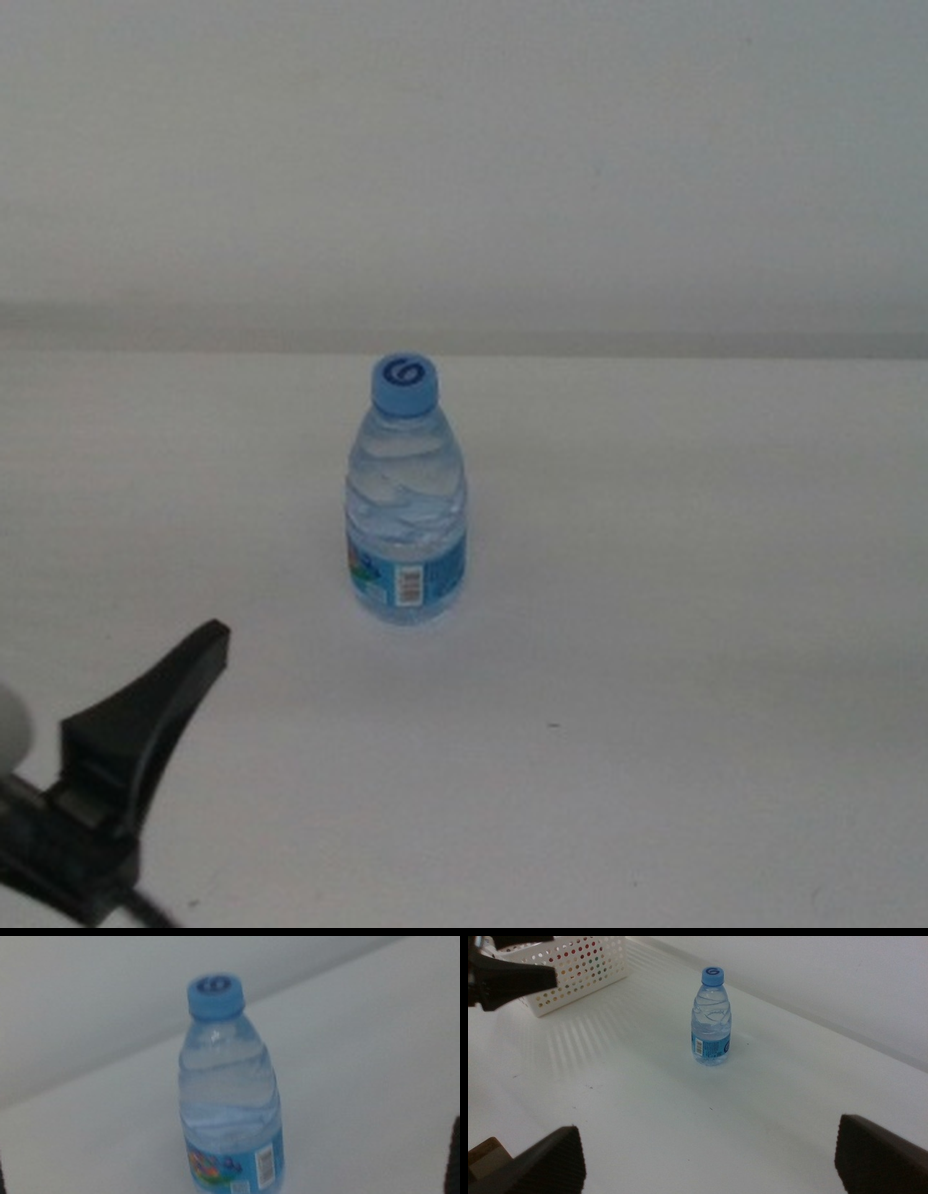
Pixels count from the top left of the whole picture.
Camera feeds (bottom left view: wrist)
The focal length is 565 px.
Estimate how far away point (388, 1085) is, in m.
0.483
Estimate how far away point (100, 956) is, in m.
0.561
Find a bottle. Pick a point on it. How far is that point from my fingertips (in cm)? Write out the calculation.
Where the fingertips would meet: at (224, 1170), depth ≈ 11.9 cm
Bottle: at (230, 1101), depth ≈ 33.2 cm
Forward = object depth − fingertip depth = 33.2 − 11.9 = 21.3 cm
Right of the fingertips ≈ 1.0 cm
Down from the fingertips ≈ 1.0 cm
Total distance = √(forward² + right² + down²) = √(21.3² + 1.0² + 1.0²) = 21.3 cm
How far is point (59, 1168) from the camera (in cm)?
45.8
